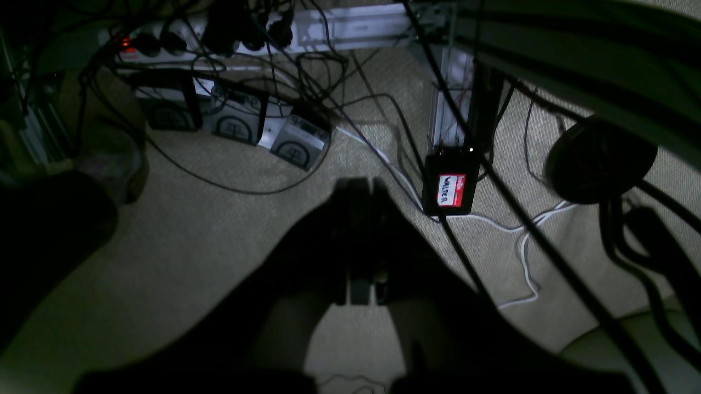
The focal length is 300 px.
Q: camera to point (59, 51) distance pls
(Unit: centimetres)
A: ~46.3 centimetres
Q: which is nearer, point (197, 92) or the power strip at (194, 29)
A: the power strip at (194, 29)
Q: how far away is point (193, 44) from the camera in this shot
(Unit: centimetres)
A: ~44.6 centimetres
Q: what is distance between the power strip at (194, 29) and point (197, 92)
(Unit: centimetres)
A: ~10.8 centimetres
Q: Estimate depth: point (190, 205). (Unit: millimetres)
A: ~677 millimetres
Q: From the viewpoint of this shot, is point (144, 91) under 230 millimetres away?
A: no
